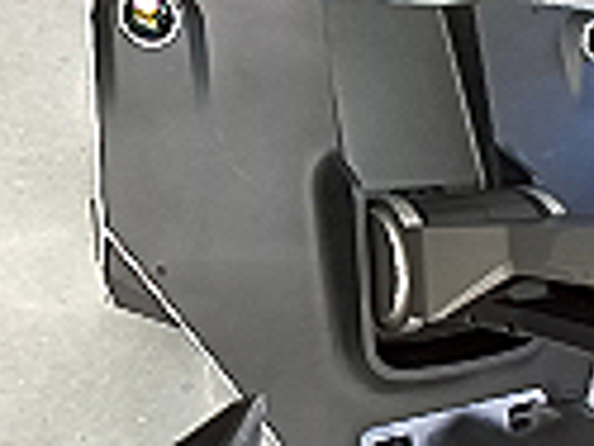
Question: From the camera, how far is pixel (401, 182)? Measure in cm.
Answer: 48.4cm

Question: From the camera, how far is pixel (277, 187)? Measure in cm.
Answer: 41.8cm

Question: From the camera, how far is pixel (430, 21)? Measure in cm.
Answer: 54.0cm

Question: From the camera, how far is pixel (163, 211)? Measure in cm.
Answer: 39.8cm

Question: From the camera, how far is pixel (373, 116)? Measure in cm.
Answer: 49.1cm

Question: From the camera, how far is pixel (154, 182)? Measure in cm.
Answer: 40.0cm

